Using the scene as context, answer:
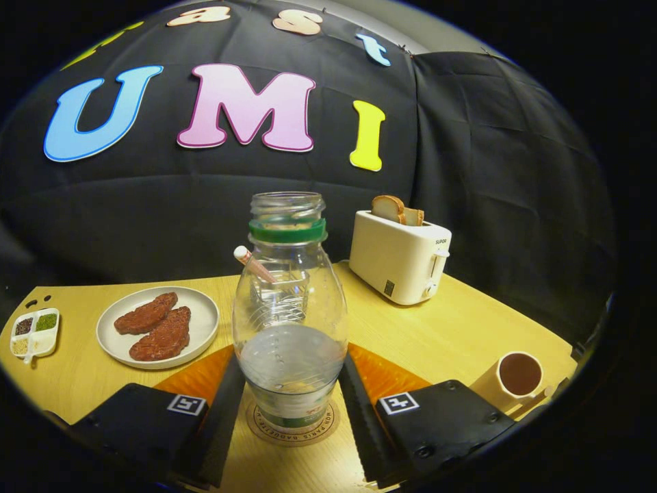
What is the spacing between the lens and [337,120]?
0.60m

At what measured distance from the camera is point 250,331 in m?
0.09

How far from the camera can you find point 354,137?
66.4 centimetres

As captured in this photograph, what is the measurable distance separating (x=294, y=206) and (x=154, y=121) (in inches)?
19.50

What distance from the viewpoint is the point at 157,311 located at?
26.1cm

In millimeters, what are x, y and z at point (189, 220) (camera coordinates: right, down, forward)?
(-295, -68, 414)

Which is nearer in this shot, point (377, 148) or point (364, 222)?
point (364, 222)

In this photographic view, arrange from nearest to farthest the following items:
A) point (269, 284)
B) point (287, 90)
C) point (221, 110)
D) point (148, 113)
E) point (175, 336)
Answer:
point (269, 284)
point (175, 336)
point (148, 113)
point (221, 110)
point (287, 90)

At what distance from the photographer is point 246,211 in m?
0.49

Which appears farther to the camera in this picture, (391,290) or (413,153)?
(413,153)

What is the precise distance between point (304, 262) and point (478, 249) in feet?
3.38

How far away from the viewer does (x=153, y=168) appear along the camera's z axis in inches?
12.98

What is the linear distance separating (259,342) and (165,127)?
0.51 metres

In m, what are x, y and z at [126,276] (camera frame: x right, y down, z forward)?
(-0.442, 0.073, 0.341)

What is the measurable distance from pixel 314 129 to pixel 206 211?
0.39m

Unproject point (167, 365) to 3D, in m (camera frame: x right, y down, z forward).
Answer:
(-0.176, 0.156, 0.168)

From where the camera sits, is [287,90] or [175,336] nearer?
[175,336]

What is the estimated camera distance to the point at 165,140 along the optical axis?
0.33 m

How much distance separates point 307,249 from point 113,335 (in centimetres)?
33.1

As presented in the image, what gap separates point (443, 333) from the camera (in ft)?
1.07

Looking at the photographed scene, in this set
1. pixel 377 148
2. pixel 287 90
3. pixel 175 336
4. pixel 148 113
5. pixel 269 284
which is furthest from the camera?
pixel 377 148

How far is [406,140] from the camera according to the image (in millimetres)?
874

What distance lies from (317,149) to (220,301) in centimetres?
51.4
